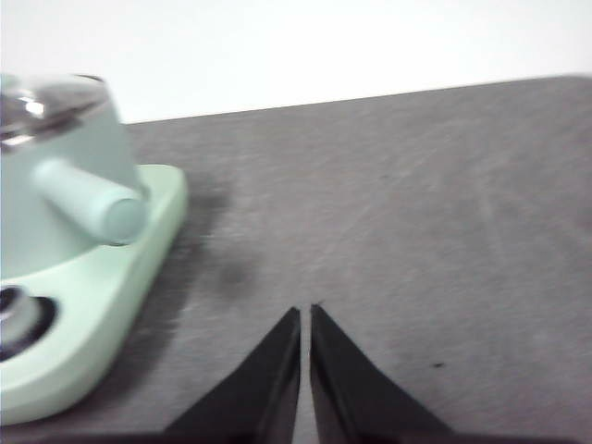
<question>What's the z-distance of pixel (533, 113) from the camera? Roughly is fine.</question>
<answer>about 55 centimeters</answer>
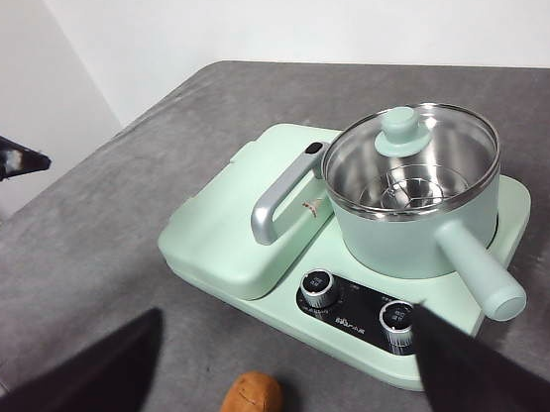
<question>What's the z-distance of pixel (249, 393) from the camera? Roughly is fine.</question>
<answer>about 39 centimeters</answer>
